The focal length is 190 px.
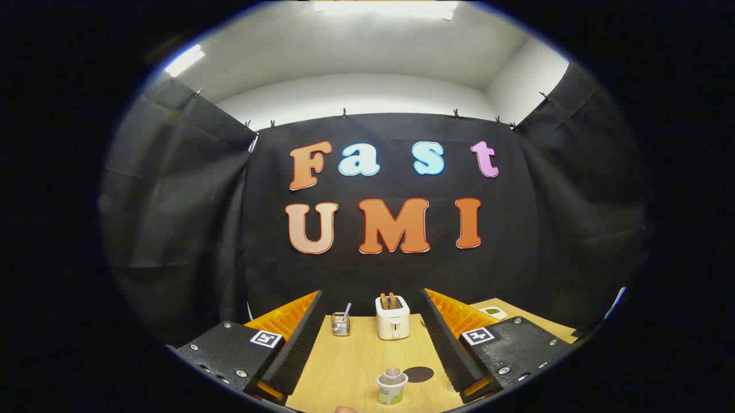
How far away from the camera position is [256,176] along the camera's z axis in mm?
1011

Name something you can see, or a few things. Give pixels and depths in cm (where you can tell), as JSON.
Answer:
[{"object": "dark round coaster", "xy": [419, 374]}, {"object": "white toaster", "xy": [392, 317], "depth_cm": 56.1}, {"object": "spoon", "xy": [346, 311]}, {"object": "wooden table", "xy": [356, 361]}, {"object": "green band", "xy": [391, 391]}]

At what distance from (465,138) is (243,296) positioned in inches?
71.01

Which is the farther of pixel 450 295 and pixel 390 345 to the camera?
pixel 450 295

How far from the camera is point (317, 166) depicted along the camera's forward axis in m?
1.026

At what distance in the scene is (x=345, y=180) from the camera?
3.277 ft

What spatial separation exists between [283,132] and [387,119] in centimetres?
72.0

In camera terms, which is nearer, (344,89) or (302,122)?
(302,122)

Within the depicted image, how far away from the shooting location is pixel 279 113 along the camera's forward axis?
1317mm

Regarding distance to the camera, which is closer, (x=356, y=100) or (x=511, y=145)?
(x=511, y=145)

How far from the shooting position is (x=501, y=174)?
1006mm

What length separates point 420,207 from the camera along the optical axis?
93.5 centimetres

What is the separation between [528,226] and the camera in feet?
2.999

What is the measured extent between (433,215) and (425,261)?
0.901ft

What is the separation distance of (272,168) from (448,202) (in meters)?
1.065

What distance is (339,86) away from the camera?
1423 millimetres

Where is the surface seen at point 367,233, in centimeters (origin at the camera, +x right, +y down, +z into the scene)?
(-2.2, 11.1, 91.0)

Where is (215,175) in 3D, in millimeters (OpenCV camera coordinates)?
(-903, -251, 776)
